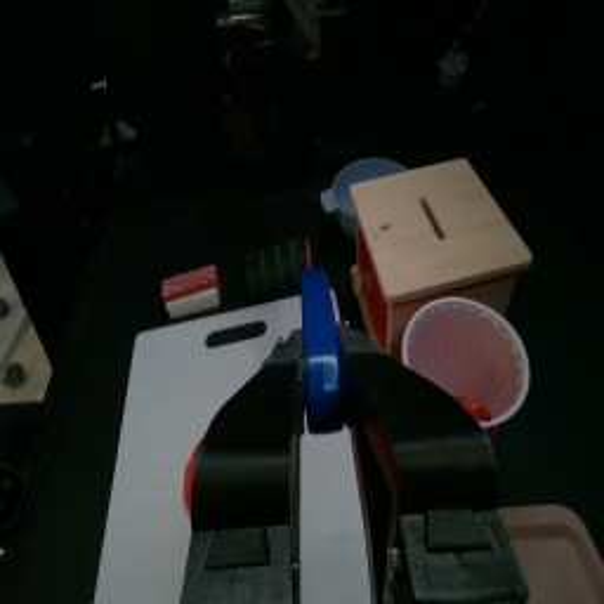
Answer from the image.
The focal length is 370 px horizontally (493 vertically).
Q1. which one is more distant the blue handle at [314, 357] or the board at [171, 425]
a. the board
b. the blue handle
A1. a

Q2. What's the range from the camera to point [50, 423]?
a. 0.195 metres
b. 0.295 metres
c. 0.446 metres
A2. c

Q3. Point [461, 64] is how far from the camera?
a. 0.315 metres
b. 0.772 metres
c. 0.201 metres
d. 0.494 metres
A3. b

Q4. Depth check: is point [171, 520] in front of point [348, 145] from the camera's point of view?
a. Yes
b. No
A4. a

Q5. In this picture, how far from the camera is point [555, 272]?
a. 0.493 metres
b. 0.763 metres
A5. a

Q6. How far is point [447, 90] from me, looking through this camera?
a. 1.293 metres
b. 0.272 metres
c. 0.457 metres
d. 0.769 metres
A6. d

